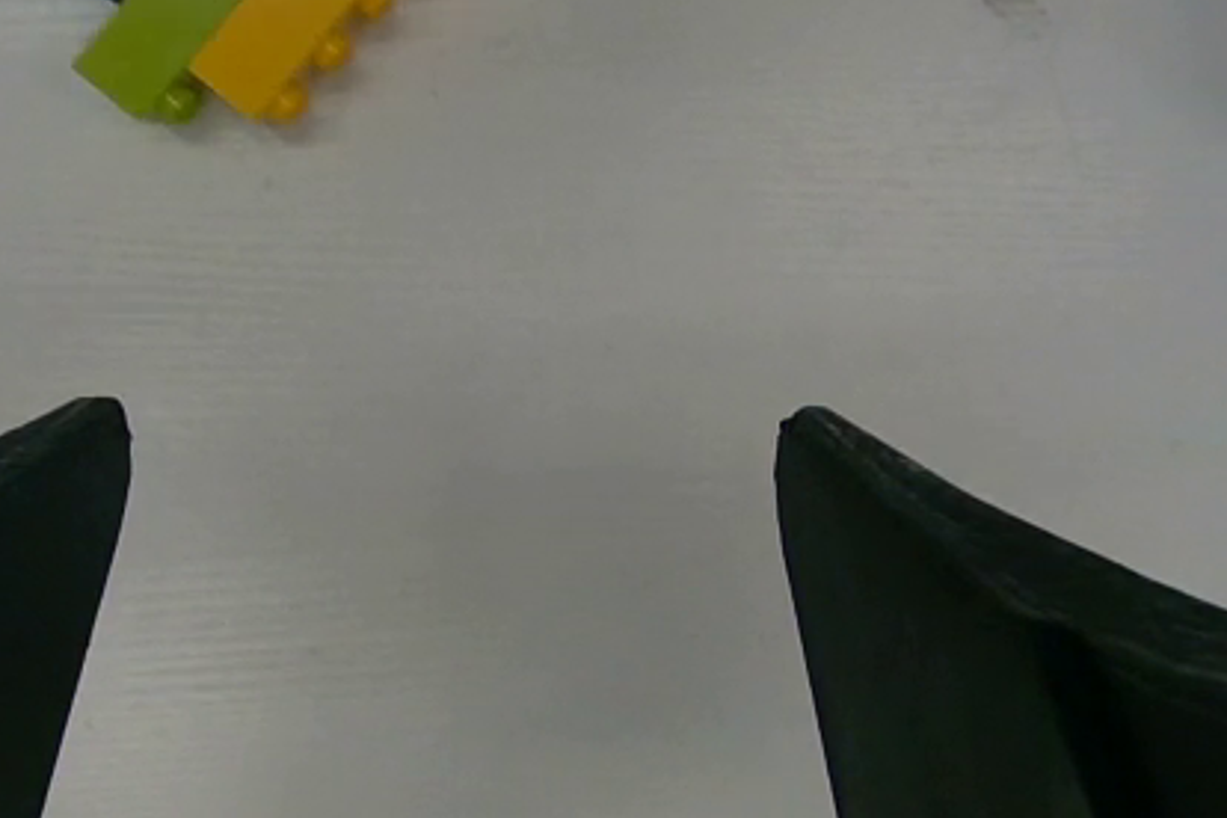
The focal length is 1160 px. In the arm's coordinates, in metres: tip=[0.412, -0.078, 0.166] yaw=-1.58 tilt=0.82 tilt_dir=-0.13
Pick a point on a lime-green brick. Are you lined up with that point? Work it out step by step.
Lime-green brick: pixel (137, 57)
Going straight down, the gripper lands at: (391, 322)
Gap right in the image ~ -0.058 m
Gap up in the image ~ 0.061 m
Image right, in the arm's axes = (cos(yaw), sin(yaw)) = (cos(-1.58), sin(-1.58)) = (-0.009, -1.000)
Image up, in the arm's axes = (-sin(yaw), cos(yaw)) = (1.000, -0.009)
Move = gap right * image right + gap up * image up = -0.058 * (-0.009, -1.000) + 0.061 * (1.000, -0.009) = (0.062, 0.057) m
Goal = tip + move = (0.412, -0.078) + (0.062, 0.057) = (0.474, -0.021) m
Length of the move = sqrt(0.062**2 + 0.057**2) = 0.084 m
Lined up (within 0.02 m)? 0.084 >= 0.02, so no
